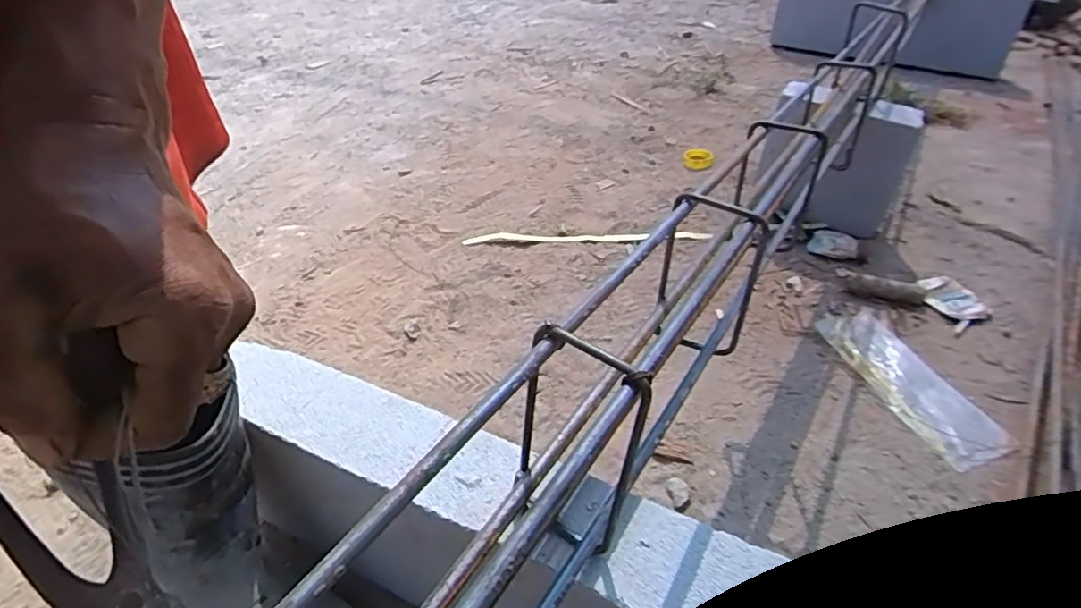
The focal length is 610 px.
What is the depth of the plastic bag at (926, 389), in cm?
75.3
